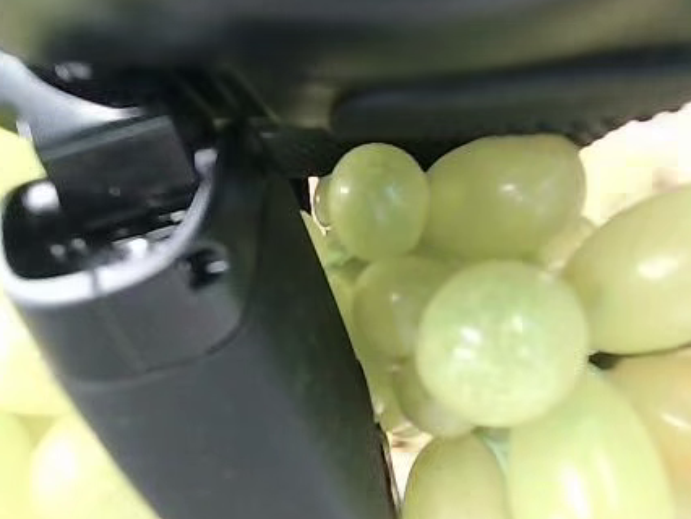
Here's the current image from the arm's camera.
How far does the camera sit from pixel (307, 257) in m? -> approx. 0.071m
For this image, is pixel (291, 347) less than 0.1m away from the camera? Write 1 for yes and 0 for no. -> 1
What is the distance between pixel (289, 330) and pixel (291, 347), measured point to point in m? -> approx. 0.002m
Give the depth of pixel (198, 443) relative to the camera. Measure in m. -> approx. 0.062m
what depth is pixel (289, 330) at
Measure in m. -> approx. 0.063m
